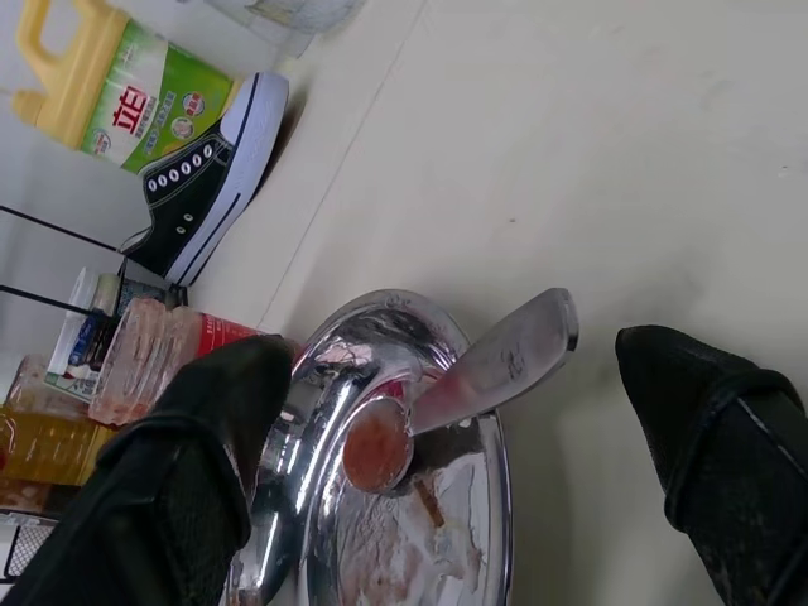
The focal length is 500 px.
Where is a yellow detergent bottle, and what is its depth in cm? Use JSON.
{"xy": [128, 97], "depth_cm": 48.3}
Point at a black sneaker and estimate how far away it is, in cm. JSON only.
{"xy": [197, 188], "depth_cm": 45.6}
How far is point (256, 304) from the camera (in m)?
0.346
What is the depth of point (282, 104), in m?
0.409
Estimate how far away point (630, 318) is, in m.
0.112
